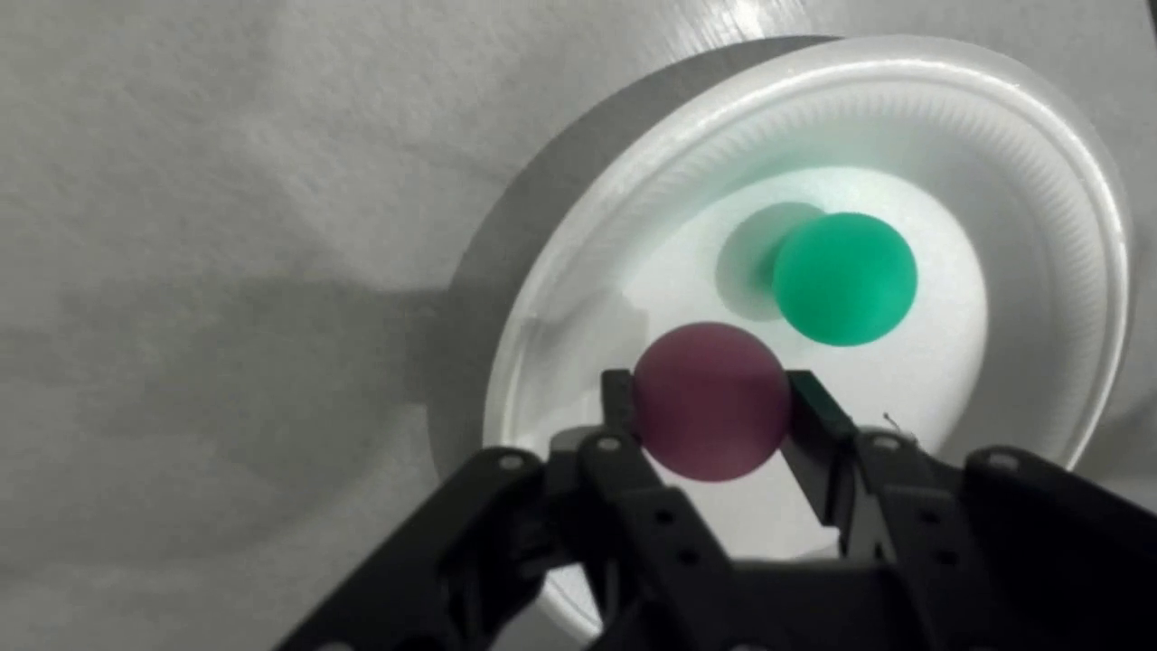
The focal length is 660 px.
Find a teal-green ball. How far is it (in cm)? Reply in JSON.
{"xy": [845, 279], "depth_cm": 18.0}
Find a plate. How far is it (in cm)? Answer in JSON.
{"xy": [1058, 297], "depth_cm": 22.3}
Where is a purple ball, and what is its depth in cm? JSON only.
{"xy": [709, 425], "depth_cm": 14.7}
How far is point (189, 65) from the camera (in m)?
0.156
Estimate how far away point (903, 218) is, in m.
0.213
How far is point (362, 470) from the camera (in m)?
0.209
